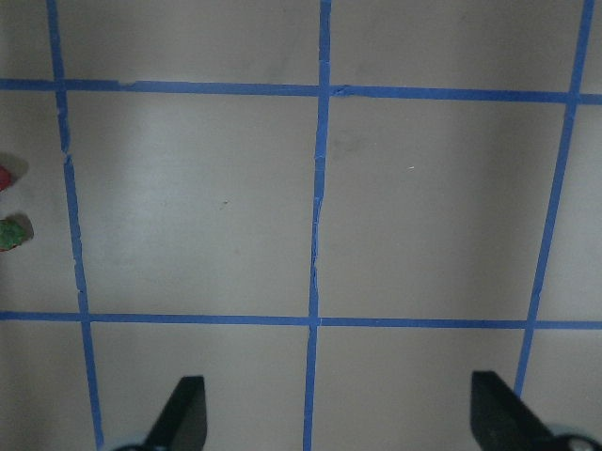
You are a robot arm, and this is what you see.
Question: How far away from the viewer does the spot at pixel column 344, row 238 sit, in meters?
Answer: 0.447 m

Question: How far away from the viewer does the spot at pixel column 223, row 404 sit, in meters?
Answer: 0.498 m

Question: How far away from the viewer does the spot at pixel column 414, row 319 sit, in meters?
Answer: 0.473 m

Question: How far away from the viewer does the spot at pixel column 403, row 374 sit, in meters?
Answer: 0.492 m

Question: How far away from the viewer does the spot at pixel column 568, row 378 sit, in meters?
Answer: 0.497 m

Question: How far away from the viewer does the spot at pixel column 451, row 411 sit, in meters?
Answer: 0.506 m

